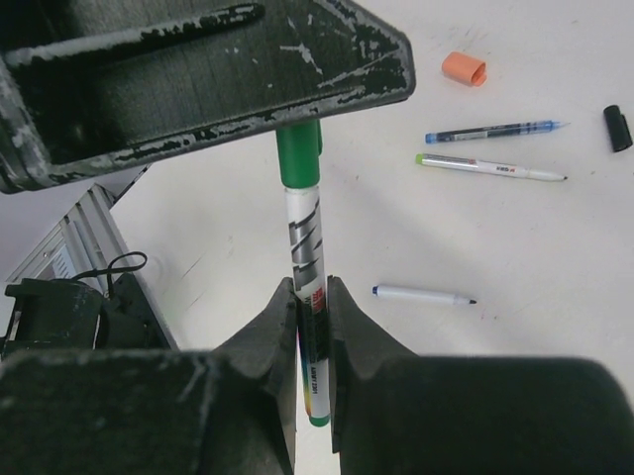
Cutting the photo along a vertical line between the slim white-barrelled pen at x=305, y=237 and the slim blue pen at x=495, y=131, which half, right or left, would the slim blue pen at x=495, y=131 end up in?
Right.
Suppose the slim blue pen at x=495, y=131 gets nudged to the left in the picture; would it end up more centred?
Yes.
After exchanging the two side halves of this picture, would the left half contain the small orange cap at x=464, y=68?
Yes.
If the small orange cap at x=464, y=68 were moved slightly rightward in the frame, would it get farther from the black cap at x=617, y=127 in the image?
No.
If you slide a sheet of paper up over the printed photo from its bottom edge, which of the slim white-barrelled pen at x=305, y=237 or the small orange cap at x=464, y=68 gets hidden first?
The slim white-barrelled pen.
